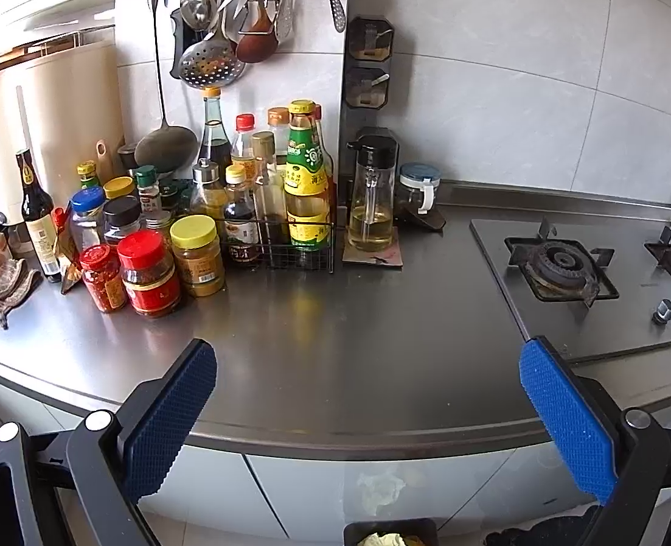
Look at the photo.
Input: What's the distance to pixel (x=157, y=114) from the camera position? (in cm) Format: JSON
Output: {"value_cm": 61.1}
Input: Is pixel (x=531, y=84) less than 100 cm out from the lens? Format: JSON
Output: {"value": true}
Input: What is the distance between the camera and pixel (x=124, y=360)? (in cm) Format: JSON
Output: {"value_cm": 44.6}
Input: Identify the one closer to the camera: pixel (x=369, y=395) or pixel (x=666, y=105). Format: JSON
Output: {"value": "pixel (x=369, y=395)"}
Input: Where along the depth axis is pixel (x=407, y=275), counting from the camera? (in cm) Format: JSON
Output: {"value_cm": 61.9}
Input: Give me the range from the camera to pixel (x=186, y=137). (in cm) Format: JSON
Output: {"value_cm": 59.8}
